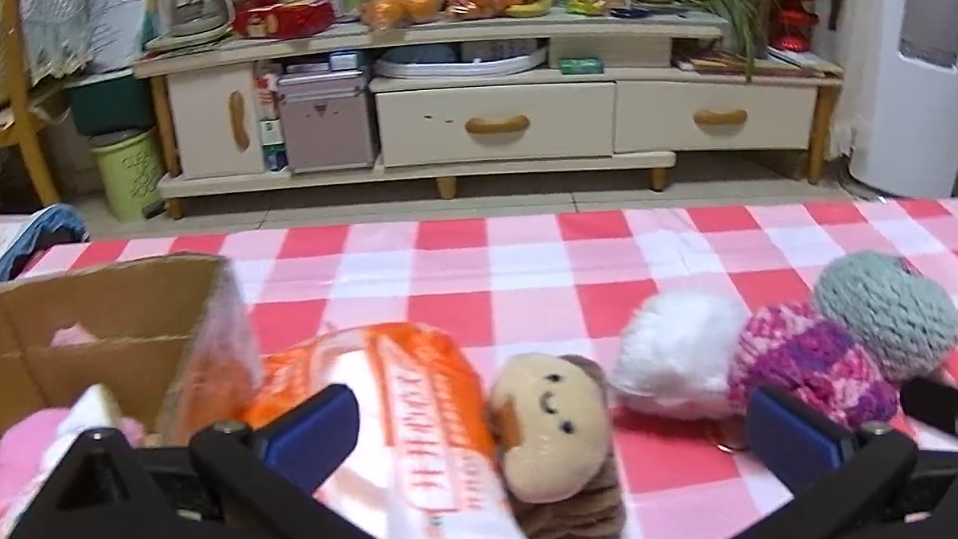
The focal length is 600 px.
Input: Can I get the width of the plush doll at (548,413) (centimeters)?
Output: 3.8 centimeters
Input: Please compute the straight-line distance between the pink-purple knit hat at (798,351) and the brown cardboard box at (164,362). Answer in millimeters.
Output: 278 millimeters
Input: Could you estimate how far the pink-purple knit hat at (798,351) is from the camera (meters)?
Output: 0.234 meters
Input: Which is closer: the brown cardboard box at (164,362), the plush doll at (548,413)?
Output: the plush doll
